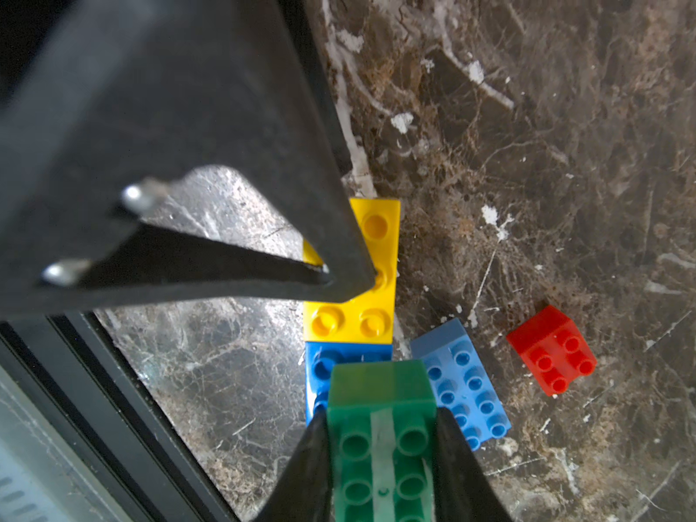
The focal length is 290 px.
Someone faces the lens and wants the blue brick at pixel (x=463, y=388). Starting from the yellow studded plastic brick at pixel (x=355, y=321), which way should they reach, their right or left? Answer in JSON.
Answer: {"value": "left"}
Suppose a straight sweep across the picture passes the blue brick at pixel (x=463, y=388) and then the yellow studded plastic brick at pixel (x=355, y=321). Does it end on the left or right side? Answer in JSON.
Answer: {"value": "left"}
